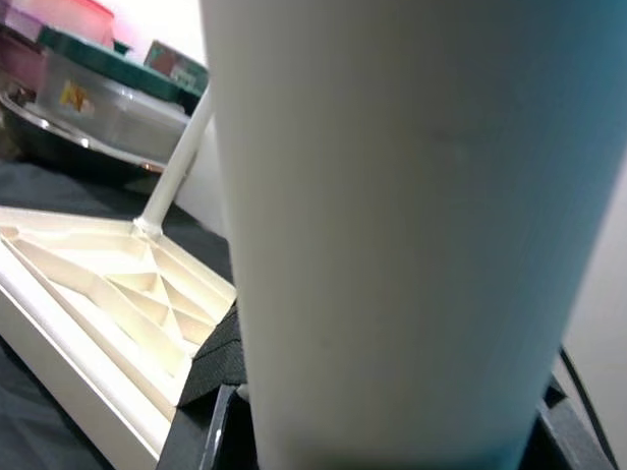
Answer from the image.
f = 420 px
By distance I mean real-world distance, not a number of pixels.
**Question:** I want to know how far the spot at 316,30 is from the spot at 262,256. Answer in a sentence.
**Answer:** In the real scene, the spot at 316,30 and the spot at 262,256 are separated by 2.8cm, point to point.

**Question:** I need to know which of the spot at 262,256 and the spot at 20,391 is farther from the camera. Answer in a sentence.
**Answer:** Of the spot at 262,256 and the spot at 20,391, the one farther from the camera is the spot at 20,391.

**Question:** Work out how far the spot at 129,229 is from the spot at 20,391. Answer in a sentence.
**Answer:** The distance separating the spot at 129,229 and the spot at 20,391 is roughly 33.0cm.

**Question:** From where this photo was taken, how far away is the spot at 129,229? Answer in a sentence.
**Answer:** The spot at 129,229 sits 61.4cm from the camera.

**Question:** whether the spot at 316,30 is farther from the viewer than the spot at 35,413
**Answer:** no

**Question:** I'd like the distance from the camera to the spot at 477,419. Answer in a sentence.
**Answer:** The z-distance from the camera to the spot at 477,419 is 5.7cm.

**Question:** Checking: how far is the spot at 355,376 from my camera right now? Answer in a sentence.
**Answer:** The camera is separated from the spot at 355,376 by 5.5cm.

